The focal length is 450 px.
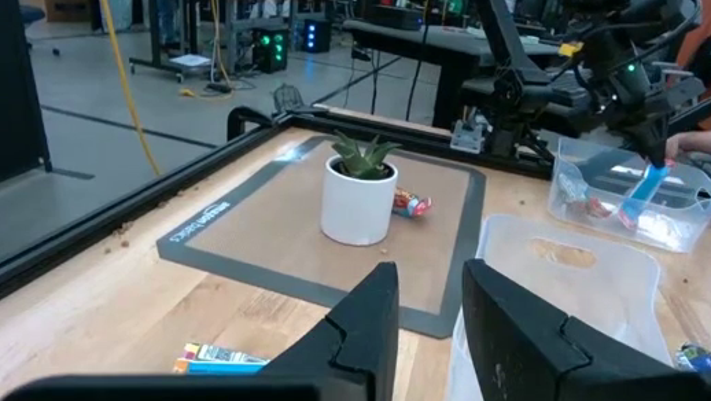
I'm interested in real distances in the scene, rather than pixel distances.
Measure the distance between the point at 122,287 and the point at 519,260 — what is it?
33.5 centimetres

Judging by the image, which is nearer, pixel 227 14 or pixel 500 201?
pixel 500 201

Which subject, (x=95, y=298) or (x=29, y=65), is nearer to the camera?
(x=95, y=298)

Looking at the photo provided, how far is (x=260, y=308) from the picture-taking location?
0.365 metres

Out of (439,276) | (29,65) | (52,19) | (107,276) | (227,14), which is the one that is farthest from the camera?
(52,19)

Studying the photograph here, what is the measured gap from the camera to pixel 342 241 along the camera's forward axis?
0.466 meters

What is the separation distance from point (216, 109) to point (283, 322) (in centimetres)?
340.6

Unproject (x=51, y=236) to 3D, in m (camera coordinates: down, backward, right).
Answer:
(0.031, -0.390, -0.255)

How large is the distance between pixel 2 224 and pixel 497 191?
2.051 meters

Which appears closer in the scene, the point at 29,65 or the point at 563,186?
the point at 563,186

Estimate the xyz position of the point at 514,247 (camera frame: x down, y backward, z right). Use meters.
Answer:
(0.042, -0.385, 0.140)

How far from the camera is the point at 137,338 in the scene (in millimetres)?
323

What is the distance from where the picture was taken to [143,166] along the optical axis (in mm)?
2516

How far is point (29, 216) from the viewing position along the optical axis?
1950 millimetres

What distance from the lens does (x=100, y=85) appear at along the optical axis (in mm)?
3733

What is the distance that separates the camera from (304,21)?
478.7 centimetres

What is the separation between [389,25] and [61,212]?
65.51 inches

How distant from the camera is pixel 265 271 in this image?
1.342 ft

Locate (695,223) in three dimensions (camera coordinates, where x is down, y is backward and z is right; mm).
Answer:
(28, -515, 418)

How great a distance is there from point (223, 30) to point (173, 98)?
767mm

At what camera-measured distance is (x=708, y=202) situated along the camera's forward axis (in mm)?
511

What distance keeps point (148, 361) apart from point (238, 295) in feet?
0.280

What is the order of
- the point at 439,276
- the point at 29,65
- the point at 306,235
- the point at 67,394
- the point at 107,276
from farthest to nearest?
the point at 29,65 → the point at 306,235 → the point at 439,276 → the point at 107,276 → the point at 67,394
